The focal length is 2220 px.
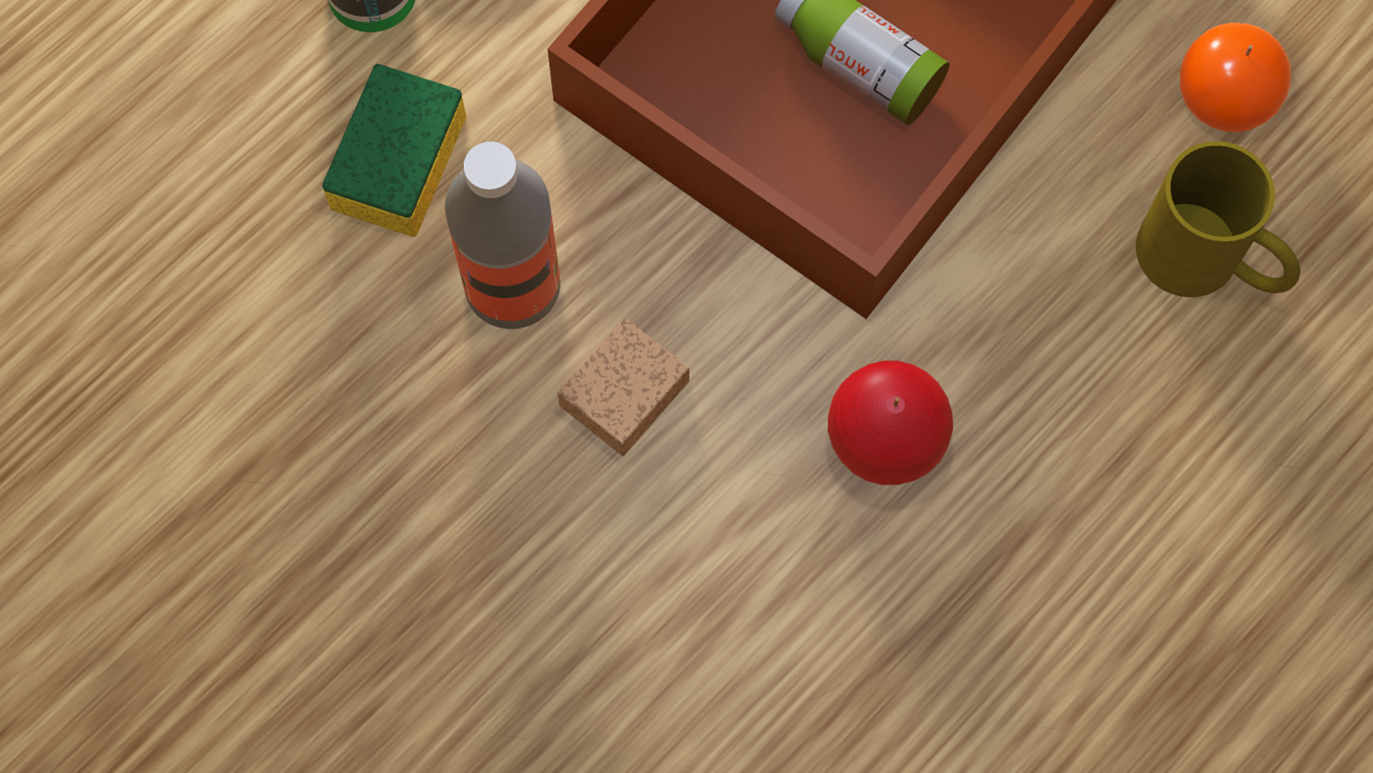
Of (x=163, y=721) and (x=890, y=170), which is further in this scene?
(x=890, y=170)

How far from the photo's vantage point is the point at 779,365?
1436mm

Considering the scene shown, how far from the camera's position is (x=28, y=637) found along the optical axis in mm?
1376

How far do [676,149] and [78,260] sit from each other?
1.313 ft

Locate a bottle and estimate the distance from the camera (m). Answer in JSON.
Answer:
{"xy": [866, 54], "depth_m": 1.454}

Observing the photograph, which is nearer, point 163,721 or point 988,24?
point 163,721

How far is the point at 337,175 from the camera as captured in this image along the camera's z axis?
143.6 centimetres

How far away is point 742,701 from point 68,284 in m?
0.518

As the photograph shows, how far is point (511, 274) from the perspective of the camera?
135.5cm

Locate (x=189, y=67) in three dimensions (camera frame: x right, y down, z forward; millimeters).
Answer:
(-337, -216, 1504)

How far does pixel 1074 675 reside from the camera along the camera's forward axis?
1370 millimetres

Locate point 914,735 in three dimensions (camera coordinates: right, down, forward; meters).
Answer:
(0.140, 0.213, 1.358)

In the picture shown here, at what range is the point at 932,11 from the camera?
59.71 inches

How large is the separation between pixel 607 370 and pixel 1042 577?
303 millimetres

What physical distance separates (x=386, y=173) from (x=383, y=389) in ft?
0.461

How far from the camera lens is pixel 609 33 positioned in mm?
1480

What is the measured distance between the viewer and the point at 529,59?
150.7 centimetres
